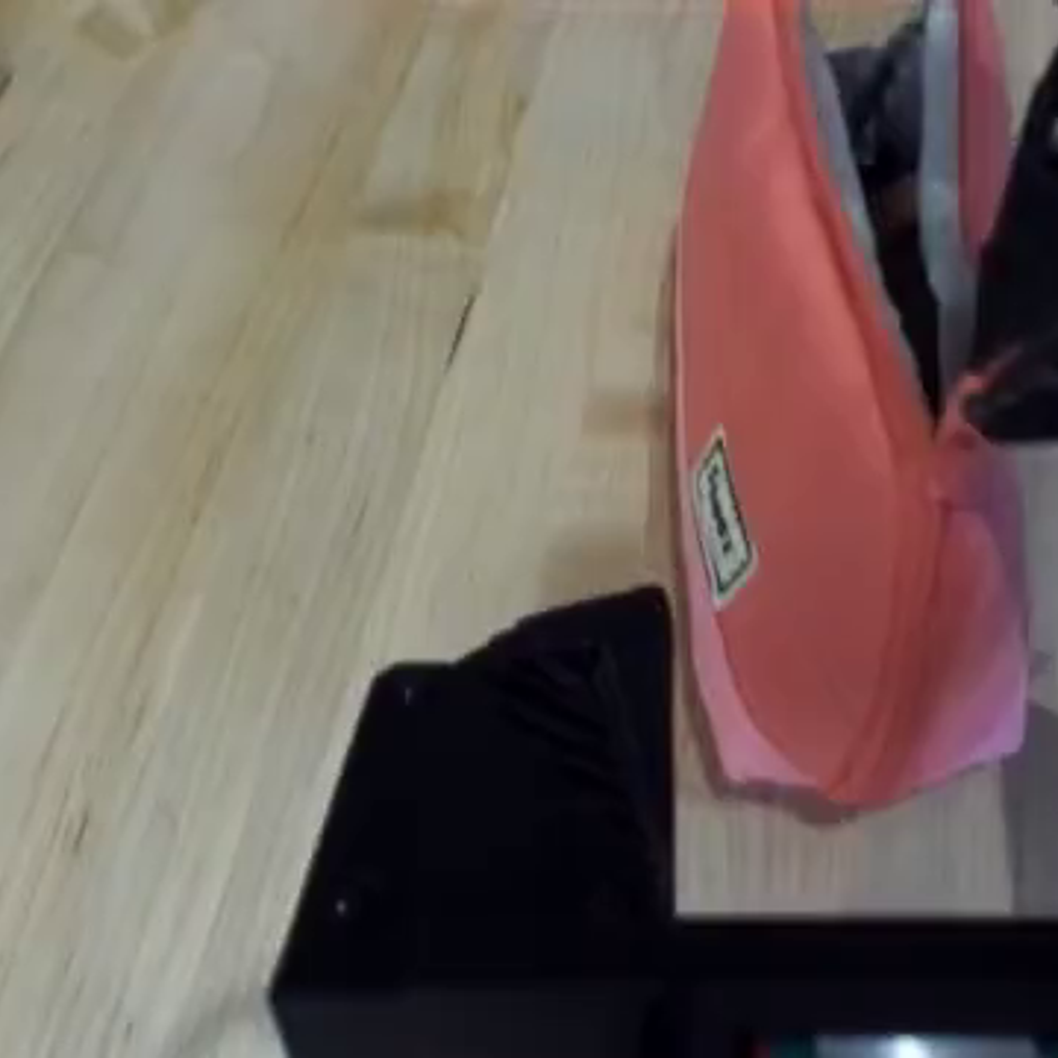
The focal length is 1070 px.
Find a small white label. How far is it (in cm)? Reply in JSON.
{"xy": [718, 504], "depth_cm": 23.3}
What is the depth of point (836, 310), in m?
0.209
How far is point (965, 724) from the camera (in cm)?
21.2
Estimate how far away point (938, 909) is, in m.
0.269
